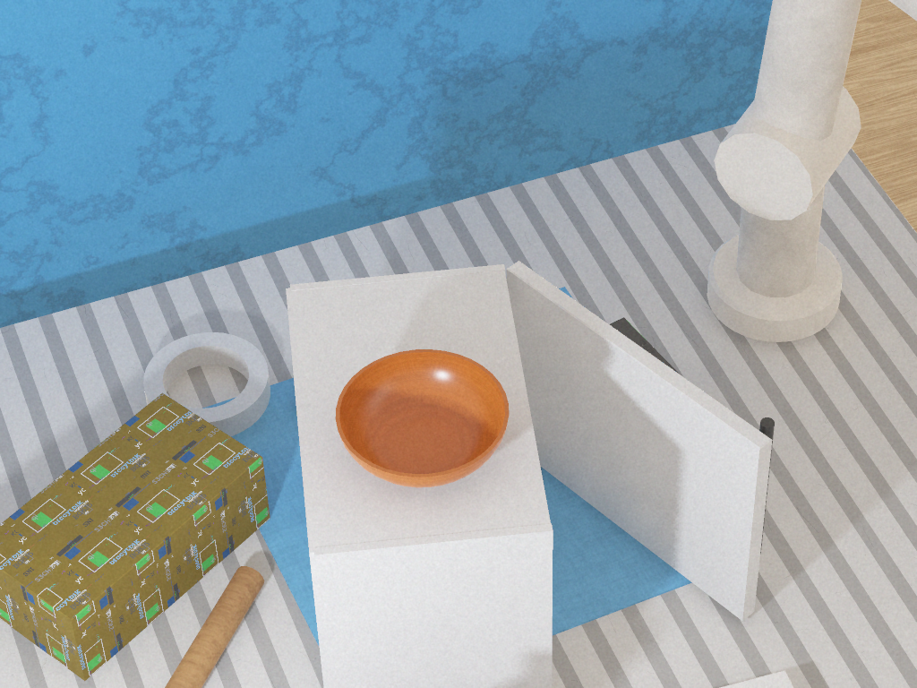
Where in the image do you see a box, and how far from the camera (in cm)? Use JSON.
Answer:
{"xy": [127, 533], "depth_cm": 189.8}

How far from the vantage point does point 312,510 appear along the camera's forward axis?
5.702 ft

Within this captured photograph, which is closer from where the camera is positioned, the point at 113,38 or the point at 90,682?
the point at 90,682

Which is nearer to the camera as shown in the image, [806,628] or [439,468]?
[439,468]

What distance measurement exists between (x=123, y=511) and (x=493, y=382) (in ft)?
1.134

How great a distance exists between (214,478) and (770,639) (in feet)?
1.532

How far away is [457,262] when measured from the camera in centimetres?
222.5

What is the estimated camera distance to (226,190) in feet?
7.514

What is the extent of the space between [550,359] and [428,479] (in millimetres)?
259

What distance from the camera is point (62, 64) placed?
211.9 centimetres

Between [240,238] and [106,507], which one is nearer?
[106,507]

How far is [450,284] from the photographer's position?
1.899 m

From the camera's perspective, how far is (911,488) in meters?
2.018

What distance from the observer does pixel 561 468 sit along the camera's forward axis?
201.2 centimetres

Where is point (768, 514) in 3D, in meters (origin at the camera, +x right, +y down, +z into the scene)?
(0.261, 0.143, 2.002)

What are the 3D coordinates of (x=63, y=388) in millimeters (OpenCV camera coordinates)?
(-352, 40, 2124)

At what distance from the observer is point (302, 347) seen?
185.4cm

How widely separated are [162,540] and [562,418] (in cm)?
34.3
